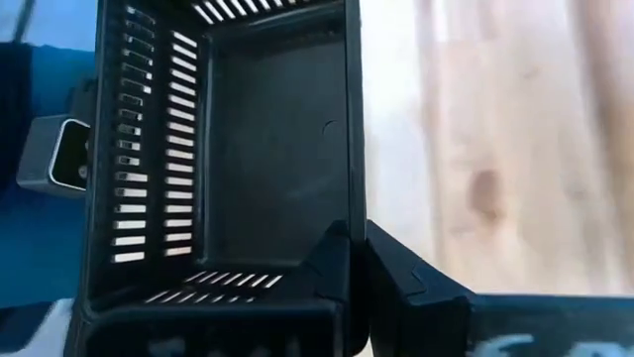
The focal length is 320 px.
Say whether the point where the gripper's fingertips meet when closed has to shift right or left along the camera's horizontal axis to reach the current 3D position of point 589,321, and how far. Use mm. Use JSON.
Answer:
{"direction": "right", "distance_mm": 19}

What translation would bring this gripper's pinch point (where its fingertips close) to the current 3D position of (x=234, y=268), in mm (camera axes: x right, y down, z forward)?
(-55, 26, 51)

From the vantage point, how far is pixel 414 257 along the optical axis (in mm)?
78

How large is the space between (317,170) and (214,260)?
0.233ft

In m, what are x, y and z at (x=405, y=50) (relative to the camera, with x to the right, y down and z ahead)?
(0.057, -0.088, 0.219)

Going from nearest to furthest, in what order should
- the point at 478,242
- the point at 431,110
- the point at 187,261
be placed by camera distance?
the point at 187,261
the point at 478,242
the point at 431,110

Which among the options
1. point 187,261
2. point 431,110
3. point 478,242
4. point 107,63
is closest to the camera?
point 107,63

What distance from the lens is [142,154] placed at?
0.14m

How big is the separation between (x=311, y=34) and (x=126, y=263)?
137 mm

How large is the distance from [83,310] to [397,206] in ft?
0.52

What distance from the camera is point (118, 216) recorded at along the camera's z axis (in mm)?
132

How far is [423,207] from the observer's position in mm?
191

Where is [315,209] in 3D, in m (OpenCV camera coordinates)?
(-0.003, 0.014, 0.153)

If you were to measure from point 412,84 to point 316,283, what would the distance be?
7.08 inches

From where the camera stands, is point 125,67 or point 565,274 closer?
point 125,67

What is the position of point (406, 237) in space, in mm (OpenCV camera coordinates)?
(49, 34, 189)

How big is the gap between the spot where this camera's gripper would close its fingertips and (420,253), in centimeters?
9.2

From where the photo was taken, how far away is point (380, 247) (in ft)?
0.27

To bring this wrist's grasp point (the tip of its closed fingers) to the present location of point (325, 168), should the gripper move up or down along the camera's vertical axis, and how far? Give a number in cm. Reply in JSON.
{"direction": "up", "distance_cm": 2.4}

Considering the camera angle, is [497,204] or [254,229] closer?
[254,229]

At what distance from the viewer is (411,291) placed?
2.43 inches

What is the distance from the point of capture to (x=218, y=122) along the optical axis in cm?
17.4

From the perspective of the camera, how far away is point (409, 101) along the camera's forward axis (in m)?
0.21

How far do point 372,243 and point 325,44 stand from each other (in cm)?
11.5

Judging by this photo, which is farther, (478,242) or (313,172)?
(478,242)

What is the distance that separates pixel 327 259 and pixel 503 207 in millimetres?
149

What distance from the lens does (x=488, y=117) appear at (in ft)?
0.65
